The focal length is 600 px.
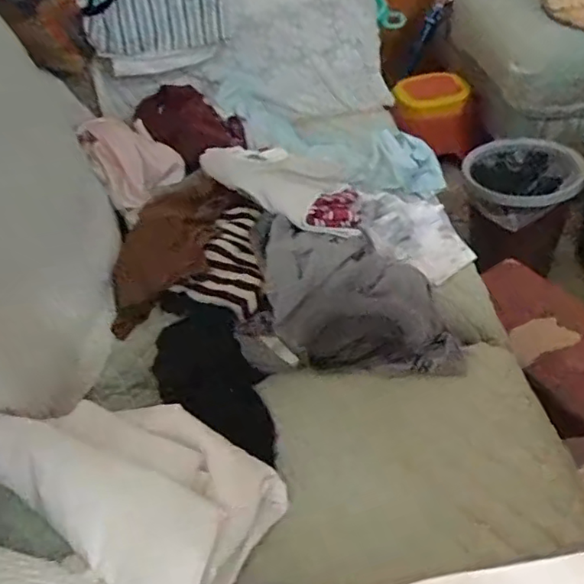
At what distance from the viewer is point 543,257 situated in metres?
1.69

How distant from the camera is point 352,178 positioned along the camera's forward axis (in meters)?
0.98

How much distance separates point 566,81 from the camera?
4.760 ft

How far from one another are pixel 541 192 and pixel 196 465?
3.304 feet

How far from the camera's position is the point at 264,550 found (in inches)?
23.71

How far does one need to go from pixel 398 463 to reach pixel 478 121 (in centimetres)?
127.8

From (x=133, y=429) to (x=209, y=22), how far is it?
73.5 cm

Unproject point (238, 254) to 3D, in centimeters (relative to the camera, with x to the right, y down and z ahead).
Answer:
(-7.8, -5.4, 86.1)

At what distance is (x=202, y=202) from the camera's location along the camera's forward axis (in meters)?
0.93

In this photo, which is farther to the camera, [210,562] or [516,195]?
[516,195]

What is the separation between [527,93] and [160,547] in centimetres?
137.0

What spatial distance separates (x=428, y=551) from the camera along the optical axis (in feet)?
1.96

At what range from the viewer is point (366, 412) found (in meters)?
0.73

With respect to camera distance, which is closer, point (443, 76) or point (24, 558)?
point (24, 558)

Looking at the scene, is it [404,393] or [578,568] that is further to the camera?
[404,393]

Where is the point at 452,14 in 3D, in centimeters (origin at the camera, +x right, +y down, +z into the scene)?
(44.0, -76.1, 164.5)

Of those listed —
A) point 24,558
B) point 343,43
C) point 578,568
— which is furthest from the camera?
point 343,43

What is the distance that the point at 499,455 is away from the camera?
681mm

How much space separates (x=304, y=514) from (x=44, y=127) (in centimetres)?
80.9

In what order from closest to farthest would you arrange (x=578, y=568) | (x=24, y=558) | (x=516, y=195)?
(x=578, y=568)
(x=24, y=558)
(x=516, y=195)

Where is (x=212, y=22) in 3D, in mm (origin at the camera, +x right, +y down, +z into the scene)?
(-138, -471, 1048)

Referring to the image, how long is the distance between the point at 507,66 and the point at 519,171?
1.301 ft

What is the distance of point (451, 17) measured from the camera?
1647 millimetres
